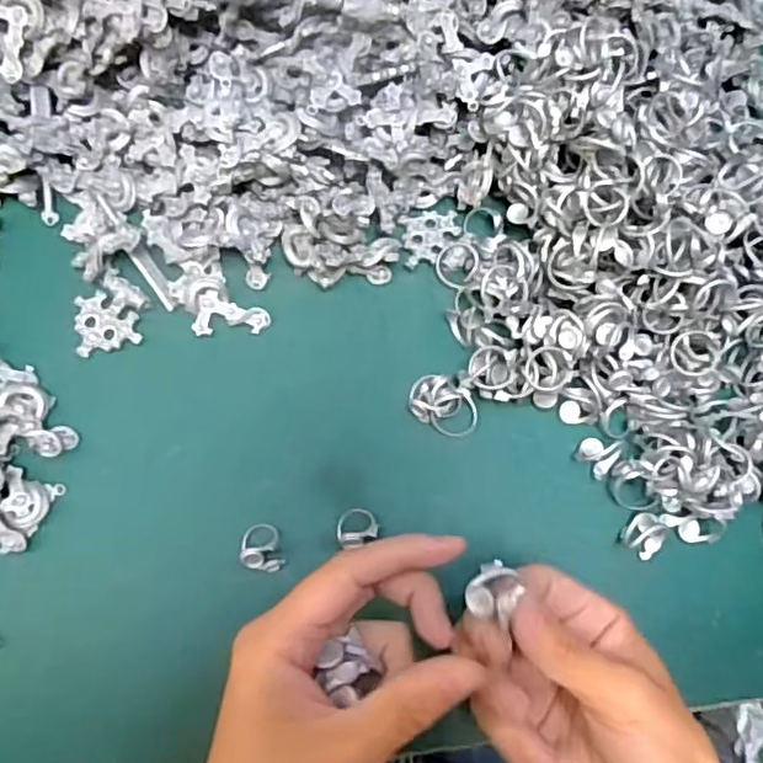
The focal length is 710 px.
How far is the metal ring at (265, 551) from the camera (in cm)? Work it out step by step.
Opposite edges: (262, 522), (262, 572)
Actual size ≈ 2.4 cm
Size in pixels = 572 - 522 = 50 px
Depth = focal length * actual size / size in pixels = 710 * 2.4 / 50 = 34.1 cm
